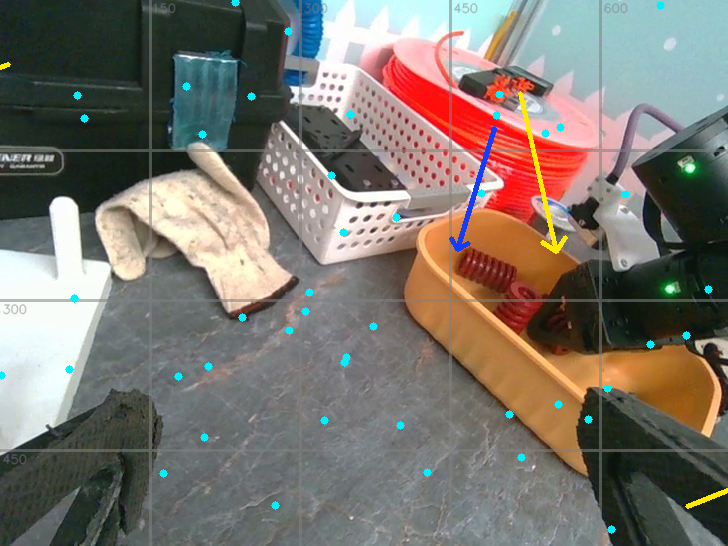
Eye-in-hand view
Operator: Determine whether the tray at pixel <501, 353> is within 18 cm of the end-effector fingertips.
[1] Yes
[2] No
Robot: 2
